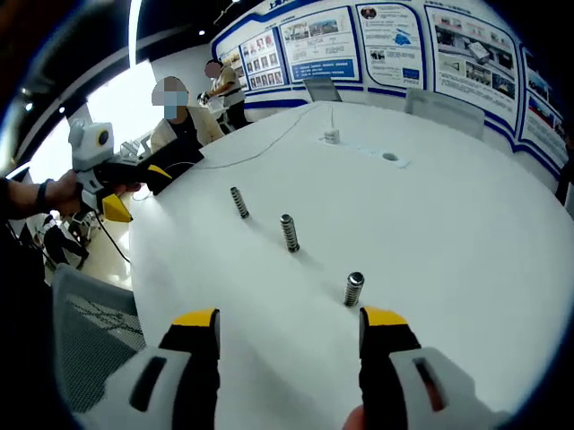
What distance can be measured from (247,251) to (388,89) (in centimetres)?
221.3

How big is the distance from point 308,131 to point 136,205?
2.119 ft

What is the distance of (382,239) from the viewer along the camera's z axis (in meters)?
0.24

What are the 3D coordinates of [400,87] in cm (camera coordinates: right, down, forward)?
(115.0, -141.0, 134.6)

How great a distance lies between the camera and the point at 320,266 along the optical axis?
22.8 cm

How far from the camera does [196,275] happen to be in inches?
9.78

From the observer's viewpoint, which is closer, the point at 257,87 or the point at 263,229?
the point at 263,229

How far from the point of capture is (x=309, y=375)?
137 millimetres

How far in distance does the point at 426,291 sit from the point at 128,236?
2.040 ft

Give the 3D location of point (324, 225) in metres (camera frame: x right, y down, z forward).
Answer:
(0.050, 0.005, 0.276)

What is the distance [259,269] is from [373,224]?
0.17 m

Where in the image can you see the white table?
[466, 215]

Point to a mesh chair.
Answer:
(90, 331)

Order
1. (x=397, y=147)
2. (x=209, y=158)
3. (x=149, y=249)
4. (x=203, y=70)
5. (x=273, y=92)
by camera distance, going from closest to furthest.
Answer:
(x=149, y=249) < (x=397, y=147) < (x=209, y=158) < (x=273, y=92) < (x=203, y=70)

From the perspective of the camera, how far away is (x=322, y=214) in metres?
0.29

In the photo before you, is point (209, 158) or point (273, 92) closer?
point (209, 158)

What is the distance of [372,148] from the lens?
1.426 feet

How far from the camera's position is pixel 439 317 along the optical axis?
0.14 meters

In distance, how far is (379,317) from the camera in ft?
0.28
